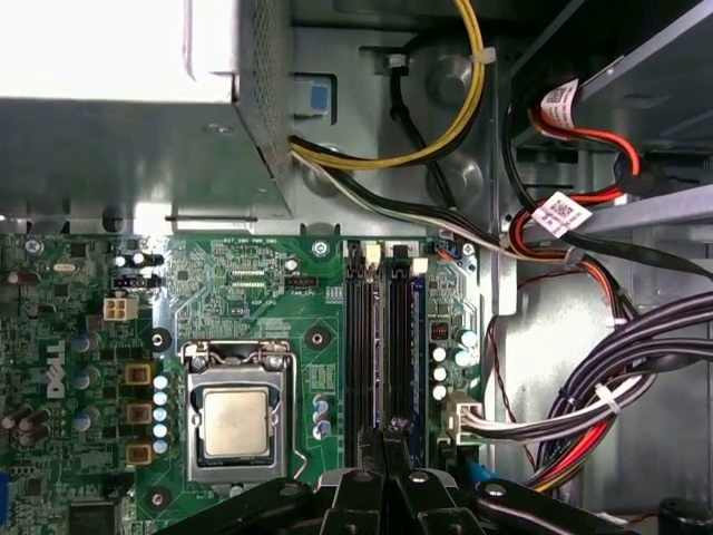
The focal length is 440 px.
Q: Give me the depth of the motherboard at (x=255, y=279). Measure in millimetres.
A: 211 millimetres
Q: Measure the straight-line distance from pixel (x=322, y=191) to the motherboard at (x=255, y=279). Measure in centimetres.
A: 5.5 centimetres
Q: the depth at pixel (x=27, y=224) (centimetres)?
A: 20.8 centimetres
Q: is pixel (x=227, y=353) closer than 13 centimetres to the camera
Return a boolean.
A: False
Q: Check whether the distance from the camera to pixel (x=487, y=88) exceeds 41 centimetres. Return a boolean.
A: False
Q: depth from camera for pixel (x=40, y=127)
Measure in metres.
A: 0.083 metres
